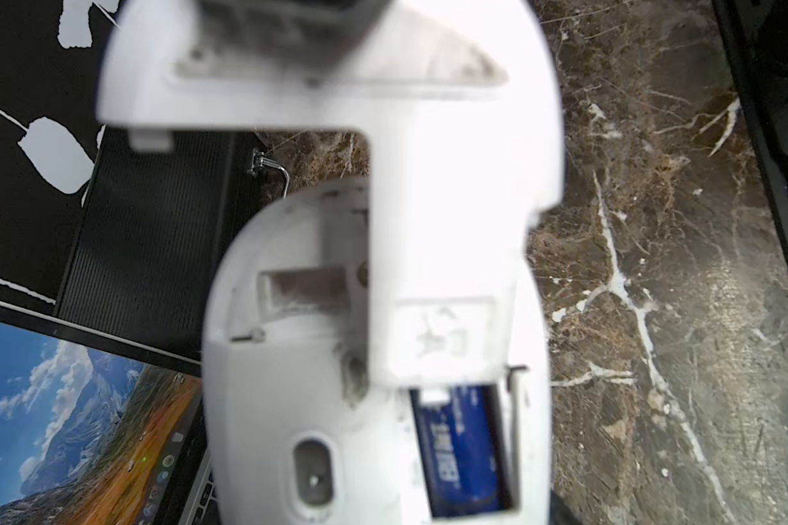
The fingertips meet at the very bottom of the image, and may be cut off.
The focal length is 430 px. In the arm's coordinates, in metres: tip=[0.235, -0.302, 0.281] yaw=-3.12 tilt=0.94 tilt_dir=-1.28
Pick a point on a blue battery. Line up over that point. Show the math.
Blue battery: pixel (457, 450)
Spot straight below the gripper: (389, 507)
Gap right in the image ≈ 0.021 m
Gap up in the image ≈ 0.010 m
Image right, in the arm's axes = (cos(yaw), sin(yaw)) = (cos(-3.12), sin(-3.12)) = (-1.000, -0.022)
Image up, in the arm's axes = (-sin(yaw), cos(yaw)) = (0.022, -1.000)
Move = gap right × image right + gap up × image up = 0.021 × (-1.000, -0.022) + 0.010 × (0.022, -1.000) = (-0.021, -0.010) m
Goal = tip + move = (0.235, -0.302) + (-0.021, -0.010) = (0.214, -0.312) m
Length of the move = √((-0.021)² + (-0.010)²) = 0.023 m
Lined up before moving (within 0.02 m)? 0.023 ≥ 0.02, so no
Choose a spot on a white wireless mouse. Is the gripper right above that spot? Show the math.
White wireless mouse: pixel (372, 456)
Spot straight below the gripper: (389, 507)
Gap right in the image ≈ 0.008 m (as if seen from straight overhead; perspective puts the point's pixel left of the landing spot)
Gap up in the image ≈ 0.009 m
Image right, in the arm's axes = (cos(yaw), sin(yaw)) = (cos(-3.12), sin(-3.12)) = (-1.000, -0.022)
Image up, in the arm's axes = (-sin(yaw), cos(yaw)) = (0.022, -1.000)
Move = gap right × image right + gap up × image up = 0.008 × (-1.000, -0.022) + 0.009 × (0.022, -1.000) = (-0.008, -0.009) m
Goal = tip + move = (0.235, -0.302) + (-0.008, -0.009) = (0.227, -0.311) m
Length of the move = √((-0.008)² + (-0.009)²) = 0.012 m
Lined up (within 0.02 m)? 0.012 < 0.02, so yes
